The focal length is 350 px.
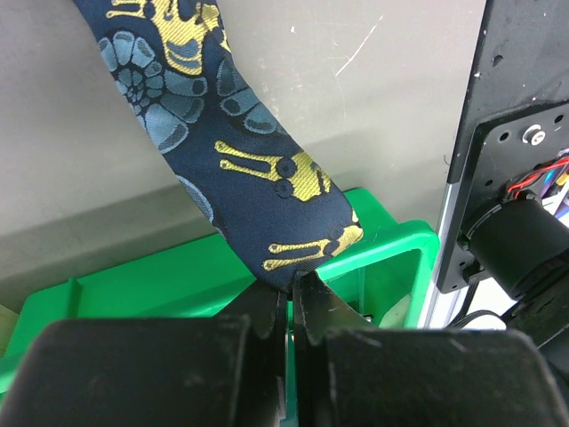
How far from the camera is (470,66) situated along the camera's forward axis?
0.628 ft

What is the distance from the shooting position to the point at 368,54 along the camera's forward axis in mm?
170

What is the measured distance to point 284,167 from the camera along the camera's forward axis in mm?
96

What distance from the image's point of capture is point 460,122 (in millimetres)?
221

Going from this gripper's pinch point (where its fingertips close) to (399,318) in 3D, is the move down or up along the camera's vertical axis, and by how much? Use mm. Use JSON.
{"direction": "down", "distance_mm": 59}

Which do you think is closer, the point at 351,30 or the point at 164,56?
the point at 164,56

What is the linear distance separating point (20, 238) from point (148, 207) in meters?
0.067

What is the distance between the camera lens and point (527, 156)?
0.247 metres

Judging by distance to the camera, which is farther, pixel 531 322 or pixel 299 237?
pixel 531 322

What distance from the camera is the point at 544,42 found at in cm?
19.3

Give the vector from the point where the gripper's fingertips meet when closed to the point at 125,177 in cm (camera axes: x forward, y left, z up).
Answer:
(2.6, 8.4, 3.8)

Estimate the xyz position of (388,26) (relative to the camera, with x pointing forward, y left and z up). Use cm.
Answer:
(16.3, -4.7, 8.9)

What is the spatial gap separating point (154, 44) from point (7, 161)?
10.6cm

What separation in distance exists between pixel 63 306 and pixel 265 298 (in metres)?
0.150

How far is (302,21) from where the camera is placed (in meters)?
0.151

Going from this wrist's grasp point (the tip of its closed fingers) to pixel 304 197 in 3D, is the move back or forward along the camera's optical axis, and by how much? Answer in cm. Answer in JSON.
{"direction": "back", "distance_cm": 5.3}

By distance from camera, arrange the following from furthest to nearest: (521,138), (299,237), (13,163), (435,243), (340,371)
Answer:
(521,138) > (435,243) > (13,163) > (299,237) > (340,371)

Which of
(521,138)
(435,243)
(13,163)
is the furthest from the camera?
(521,138)

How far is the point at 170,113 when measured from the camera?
0.098 metres

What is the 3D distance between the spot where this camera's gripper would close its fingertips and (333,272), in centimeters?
3.5

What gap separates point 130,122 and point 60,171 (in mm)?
42

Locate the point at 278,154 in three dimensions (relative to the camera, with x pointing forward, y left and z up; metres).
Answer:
(0.096, 0.003, 0.016)

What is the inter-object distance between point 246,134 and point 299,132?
0.315 feet

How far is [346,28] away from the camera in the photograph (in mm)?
158

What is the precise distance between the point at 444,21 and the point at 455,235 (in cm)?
17.6

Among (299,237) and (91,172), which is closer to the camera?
(299,237)

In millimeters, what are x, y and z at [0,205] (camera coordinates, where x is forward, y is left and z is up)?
(166, 140, 4)
